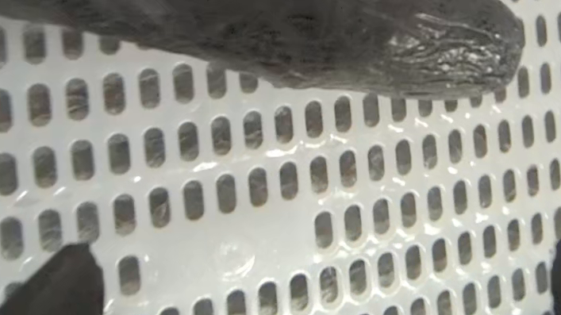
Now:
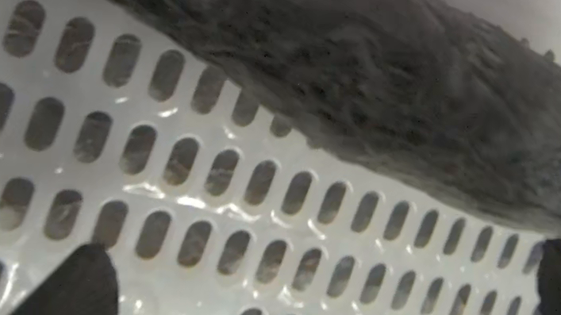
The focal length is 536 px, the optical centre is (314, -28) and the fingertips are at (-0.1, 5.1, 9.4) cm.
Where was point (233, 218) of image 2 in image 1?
[276, 157]
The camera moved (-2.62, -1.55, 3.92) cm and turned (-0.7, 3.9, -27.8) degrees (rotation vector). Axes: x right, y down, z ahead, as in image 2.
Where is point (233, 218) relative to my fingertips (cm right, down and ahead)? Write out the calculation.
Match in image 1: (276, 157)
Lens distortion: small
Without the rotation = (276, 157) rotated by (0.7, -3.9, 27.8) degrees = (159, 104)
Parallax in y = 104 - 218 = -114 px
Pixels from centre = 104 - (-28) = 132 px
Depth = (focal length · move down - pixels from centre · move ahead) / parallax = (536 · (-1.55) - 132 · 3.92) / (-114) = (-830.8 - 517.44) / (-114) = -1348.24 / (-114) = 11.8 cm
Right of the camera ≈ -1.8 cm
Down from the camera ≈ 5.1 cm
From the fingertips = (right, down, depth) - fingertips = (-1.8, 5.1, 11.8) - (-0.1, 5.1, 9.4) = (-1.7, 0.0, 2.4) cm
Would the fingertips close on that exact spot? no
